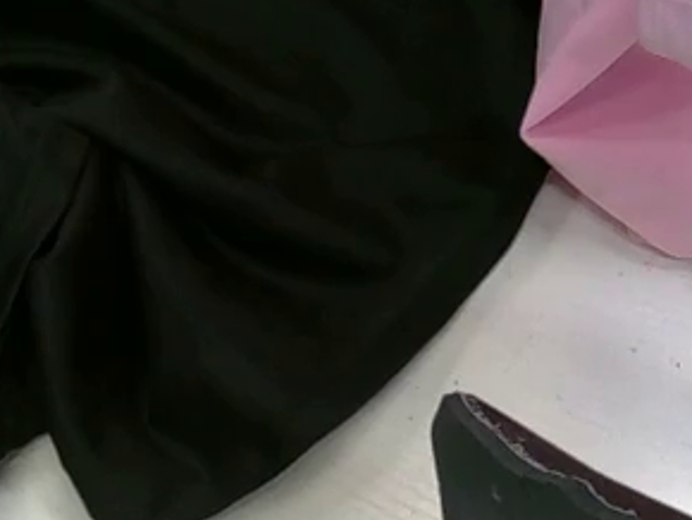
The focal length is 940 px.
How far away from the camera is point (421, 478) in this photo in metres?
0.302

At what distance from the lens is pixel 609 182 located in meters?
0.305

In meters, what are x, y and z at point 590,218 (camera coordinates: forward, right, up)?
(0.334, 0.082, 0.014)

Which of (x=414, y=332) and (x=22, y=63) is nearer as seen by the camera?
(x=414, y=332)

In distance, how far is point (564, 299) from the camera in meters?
0.322

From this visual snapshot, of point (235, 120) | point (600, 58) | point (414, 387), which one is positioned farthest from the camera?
point (235, 120)

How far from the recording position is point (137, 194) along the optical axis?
0.333 metres

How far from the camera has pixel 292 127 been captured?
35.7cm

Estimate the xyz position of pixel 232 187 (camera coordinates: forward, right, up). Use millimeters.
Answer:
(333, -41, 26)

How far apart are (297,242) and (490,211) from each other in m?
0.067

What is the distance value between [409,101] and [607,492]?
26.4 cm

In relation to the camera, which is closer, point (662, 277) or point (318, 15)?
point (662, 277)

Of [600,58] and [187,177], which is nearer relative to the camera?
[600,58]

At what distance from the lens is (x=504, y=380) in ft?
1.027

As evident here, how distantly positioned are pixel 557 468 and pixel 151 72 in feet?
0.980

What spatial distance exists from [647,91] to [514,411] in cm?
10.5

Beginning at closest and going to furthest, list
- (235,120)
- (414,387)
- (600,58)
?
(600,58) < (414,387) < (235,120)

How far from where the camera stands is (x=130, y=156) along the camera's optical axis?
1.099 ft

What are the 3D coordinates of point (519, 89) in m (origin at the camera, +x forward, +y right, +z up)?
(0.354, 0.062, 0.062)

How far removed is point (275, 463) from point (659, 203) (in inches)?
5.62

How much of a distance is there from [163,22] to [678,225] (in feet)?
0.694

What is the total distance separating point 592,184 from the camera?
0.310 metres

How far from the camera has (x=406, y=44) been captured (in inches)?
14.57
